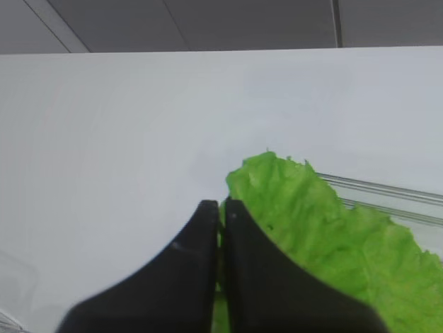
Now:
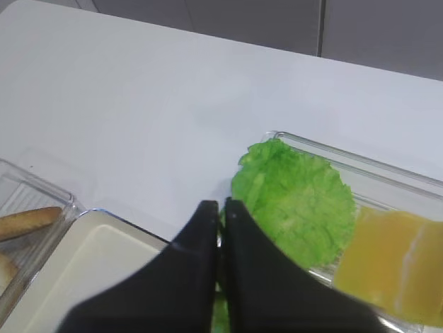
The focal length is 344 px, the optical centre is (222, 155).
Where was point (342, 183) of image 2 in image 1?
[420, 246]
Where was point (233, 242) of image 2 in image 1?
on the gripper
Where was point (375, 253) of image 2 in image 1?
out of view
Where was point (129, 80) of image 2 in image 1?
[90, 126]
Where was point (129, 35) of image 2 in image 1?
[92, 72]
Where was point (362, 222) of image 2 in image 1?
out of view
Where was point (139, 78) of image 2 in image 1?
[101, 122]
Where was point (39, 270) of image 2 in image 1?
out of view
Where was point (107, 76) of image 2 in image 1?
[64, 125]
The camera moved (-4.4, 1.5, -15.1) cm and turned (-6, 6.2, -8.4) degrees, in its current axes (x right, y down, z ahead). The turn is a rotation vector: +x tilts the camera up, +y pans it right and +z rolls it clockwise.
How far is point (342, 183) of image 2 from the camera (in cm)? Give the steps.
Match in image 1: (420, 246)
Lens distortion: small
With the camera's turn undone = (420, 246) rotated by (6, -6.2, 8.4) degrees = (358, 228)
Parallax in y = 228 - 183 = 45 px
Pixels from centre = 228 - 155 = 73 px
Depth = (focal length * move down - pixels from centre * move ahead) / parallax = (344 * 1.5 - 73 * (-15.1)) / 45 = (516 - (-1102.3)) / 45 = 1618.3 / 45 = 36.0 cm
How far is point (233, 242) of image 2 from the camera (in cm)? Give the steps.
Match in image 1: it moves with the camera, so can't triangulate
Depth by eye ≈ 8.8 cm
